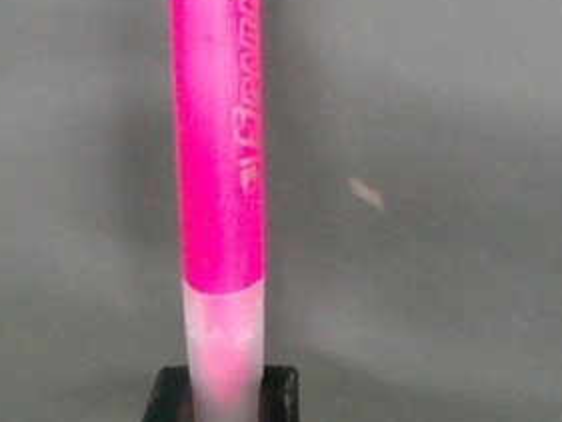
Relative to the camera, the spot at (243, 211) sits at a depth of 136 millimetres.
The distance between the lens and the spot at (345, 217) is 169 millimetres.
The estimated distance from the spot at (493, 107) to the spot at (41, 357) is 116 millimetres.
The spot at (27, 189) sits 169 millimetres from the camera.
